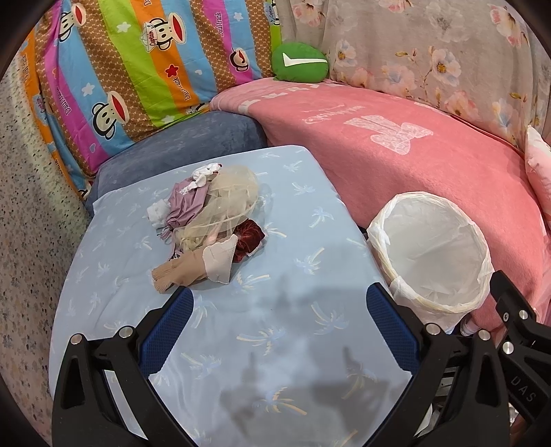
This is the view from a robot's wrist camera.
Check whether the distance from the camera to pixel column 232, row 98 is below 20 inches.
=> No
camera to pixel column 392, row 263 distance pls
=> Looking through the camera, pixel column 392, row 263 is about 19.0 inches away.
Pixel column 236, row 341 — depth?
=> Judging by eye, pixel column 236, row 341 is 8.9 inches from the camera.
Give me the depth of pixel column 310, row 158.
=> Looking through the camera, pixel column 310, row 158 is about 19.8 inches away.
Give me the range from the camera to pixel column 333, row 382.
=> The distance from the camera to pixel column 333, row 382 is 7.2 inches.
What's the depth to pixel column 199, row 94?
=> The camera's distance to pixel column 199, row 94 comes out to 35.3 inches.
